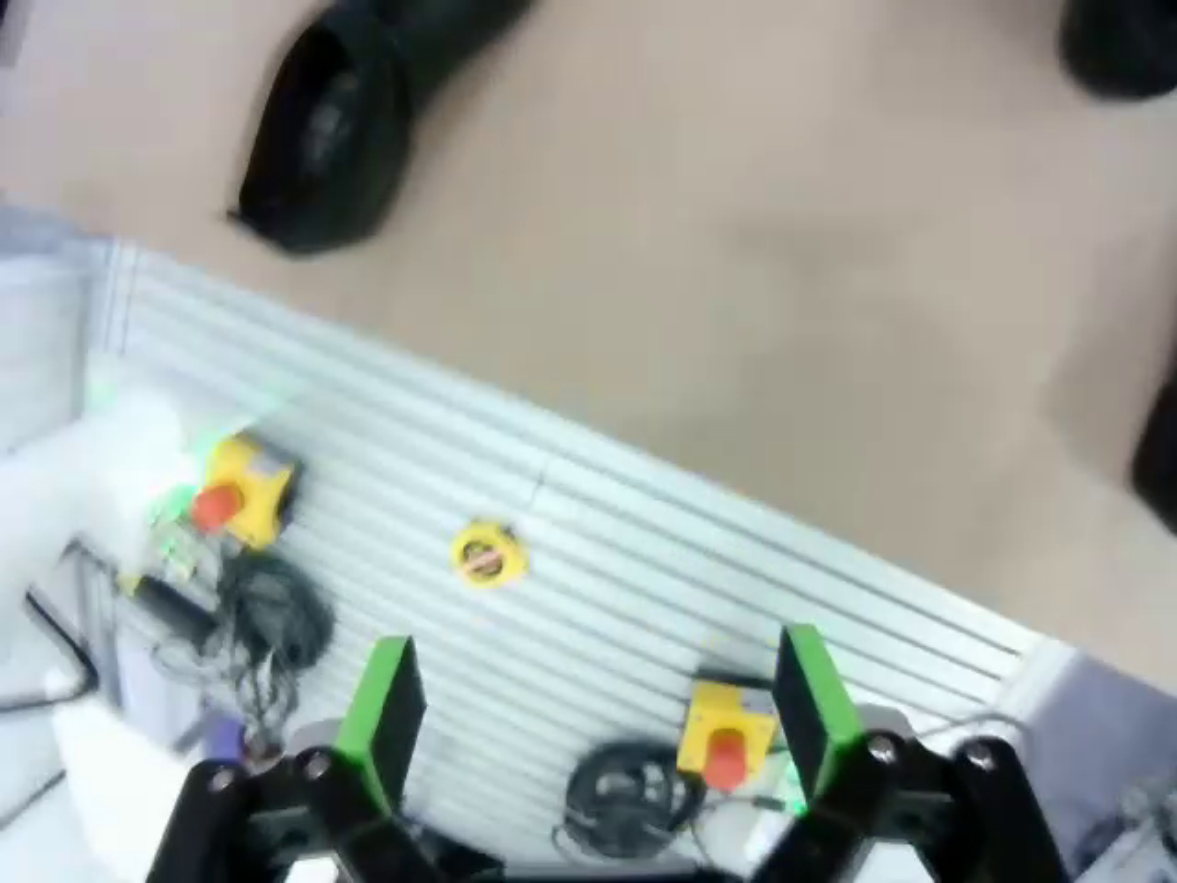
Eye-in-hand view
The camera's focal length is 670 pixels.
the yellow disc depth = 22.1 inches
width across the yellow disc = 2.4 inches
